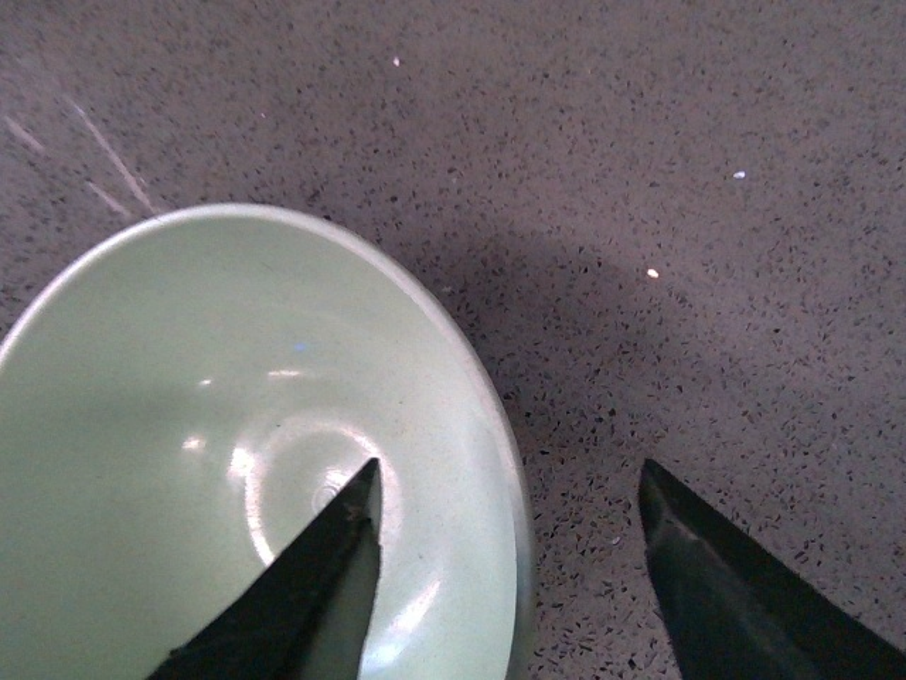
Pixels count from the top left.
How far in the gripper's pointing direction does the round pale mint-green matte bowl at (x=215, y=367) lie beyond the fingertips? Round it. Tell me briefly.
Estimated 6 centimetres.

What direction, left or right, puts the gripper in line with the round pale mint-green matte bowl? Tell me briefly.
Hmm, left.

